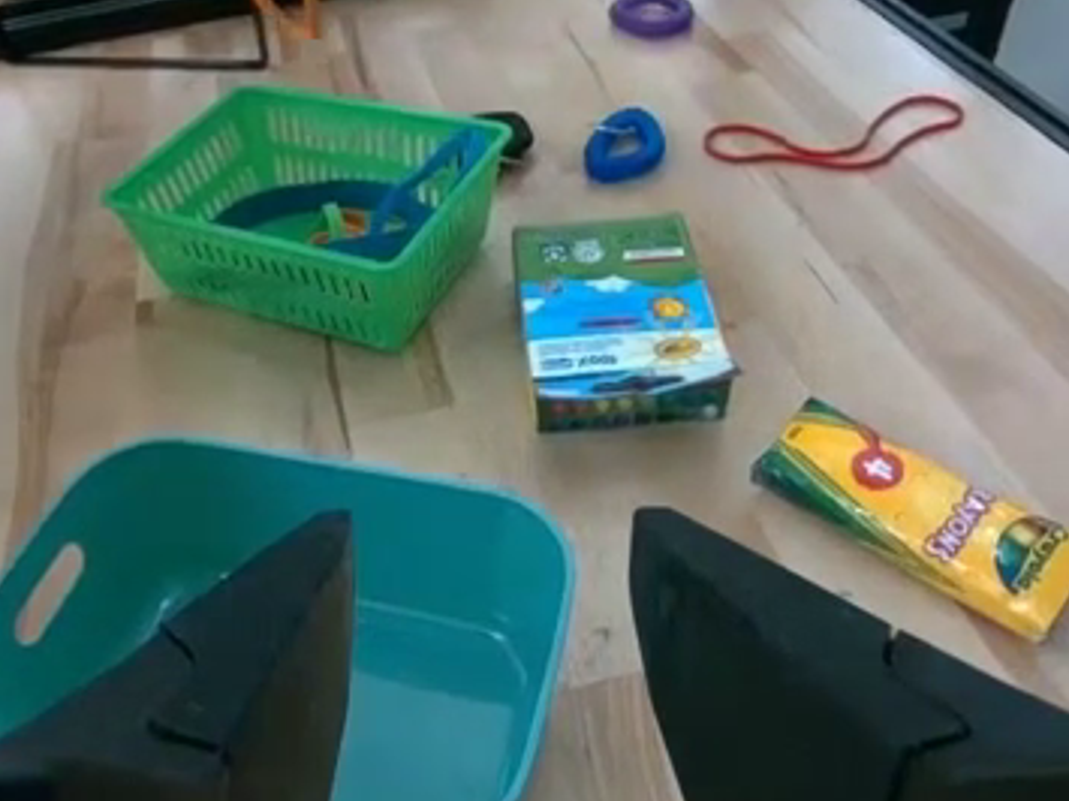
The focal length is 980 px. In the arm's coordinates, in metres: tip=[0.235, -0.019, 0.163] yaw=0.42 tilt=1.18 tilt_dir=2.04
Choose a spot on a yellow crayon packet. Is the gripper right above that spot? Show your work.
Yellow crayon packet: at (986, 549)
Going straight down, the gripper lands: below the picture
Offset right in the picture ≈ 0.141 m
Offset up in the picture ≈ 0.108 m
Picture right, in the arm's axes = (cos(yaw), sin(yaw)) = (cos(0.42), sin(0.42)) = (0.913, 0.408)
Picture up, in the arm's axes = (-sin(yaw), cos(yaw)) = (-0.408, 0.913)
Move = offset right × picture right + offset up × picture up = 0.141 × (0.913, 0.408) + 0.108 × (-0.408, 0.913) = (0.085, 0.156) m
Goal = tip + move = (0.235, -0.019) + (0.085, 0.156) = (0.320, 0.137) m
Distance to move = √(0.085² + 0.156²) = 0.178 m
Lined up (within 0.02 m)? 0.178 ≥ 0.02, so no
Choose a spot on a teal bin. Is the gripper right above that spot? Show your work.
Teal bin: at (176, 504)
Going straight down, the gripper lands: below the picture
Offset right in the picture ≈ -0.102 m
Offset up in the picture ≈ 0.133 m
Picture right, in the arm's axes = (cos(yaw), sin(yaw)) = (cos(0.42), sin(0.42)) = (0.913, 0.408)
Picture up, in the arm's axes = (-sin(yaw), cos(yaw)) = (-0.408, 0.913)
Move = offset right × picture right + offset up × picture up = -0.102 × (0.913, 0.408) + 0.133 × (-0.408, 0.913) = (-0.147, 0.080) m
Goal = tip + move = (0.235, -0.019) + (-0.147, 0.080) = (0.088, 0.061) m
Distance to move = √((-0.147)² + 0.080²) = 0.167 m
Lined up (within 0.02 m)? 0.167 ≥ 0.02, so no
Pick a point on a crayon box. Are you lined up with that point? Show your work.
Crayon box: at (630, 365)
Going straight down, the gripper lands: below the picture
Offset right in the picture ≈ 0.051 m
Offset up in the picture ≈ 0.193 m
Picture right, in the arm's axes = (cos(yaw), sin(yaw)) = (cos(0.42), sin(0.42)) = (0.913, 0.408)
Picture up, in the arm's axes = (-sin(yaw), cos(yaw)) = (-0.408, 0.913)
Move = offset right × picture right + offset up × picture up = 0.051 × (0.913, 0.408) + 0.193 × (-0.408, 0.913) = (-0.032, 0.197) m
Goal = tip + move = (0.235, -0.019) + (-0.032, 0.197) = (0.203, 0.178) m
Distance to move = √((-0.032)² + 0.197²) = 0.200 m
Lined up (within 0.02 m)? 0.200 ≥ 0.02, so no
